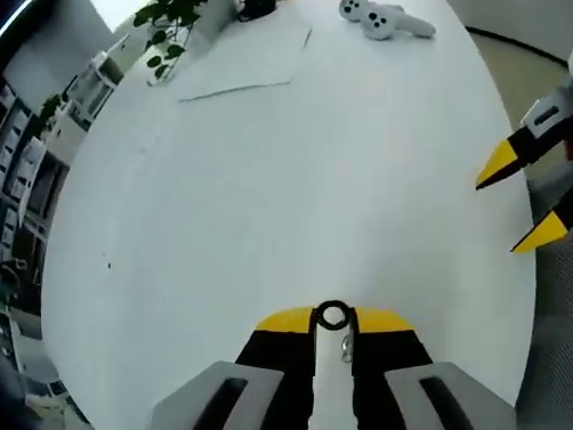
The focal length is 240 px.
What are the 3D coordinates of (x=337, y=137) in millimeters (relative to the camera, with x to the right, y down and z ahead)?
(59, -92, 272)

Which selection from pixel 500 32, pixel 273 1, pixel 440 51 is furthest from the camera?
pixel 500 32

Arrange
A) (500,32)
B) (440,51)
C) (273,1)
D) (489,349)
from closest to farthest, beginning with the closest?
(489,349) < (440,51) < (273,1) < (500,32)

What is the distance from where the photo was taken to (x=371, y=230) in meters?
0.224

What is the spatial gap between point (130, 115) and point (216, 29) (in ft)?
1.086

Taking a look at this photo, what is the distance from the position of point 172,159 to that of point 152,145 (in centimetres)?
9.3

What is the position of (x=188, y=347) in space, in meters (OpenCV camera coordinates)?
(-0.124, 0.158, 0.245)

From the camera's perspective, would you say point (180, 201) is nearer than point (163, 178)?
Yes

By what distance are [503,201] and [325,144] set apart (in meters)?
0.219

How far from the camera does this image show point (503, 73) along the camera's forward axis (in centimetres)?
92.6

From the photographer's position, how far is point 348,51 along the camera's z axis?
0.328 m

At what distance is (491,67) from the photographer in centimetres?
97.3

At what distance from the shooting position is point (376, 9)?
0.285 meters

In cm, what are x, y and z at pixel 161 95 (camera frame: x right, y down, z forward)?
(-31.5, -27.6, 47.6)

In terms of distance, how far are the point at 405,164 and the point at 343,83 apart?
0.524 feet

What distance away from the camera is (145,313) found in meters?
0.281

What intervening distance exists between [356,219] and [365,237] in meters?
0.021

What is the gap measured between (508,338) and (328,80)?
0.402 m

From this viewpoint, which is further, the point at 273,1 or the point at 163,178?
the point at 273,1

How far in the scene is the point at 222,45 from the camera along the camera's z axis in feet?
1.571

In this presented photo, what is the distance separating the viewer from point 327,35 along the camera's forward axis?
1.196 ft

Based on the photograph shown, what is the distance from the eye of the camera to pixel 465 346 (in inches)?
6.09

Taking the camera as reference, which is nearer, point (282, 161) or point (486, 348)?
point (486, 348)
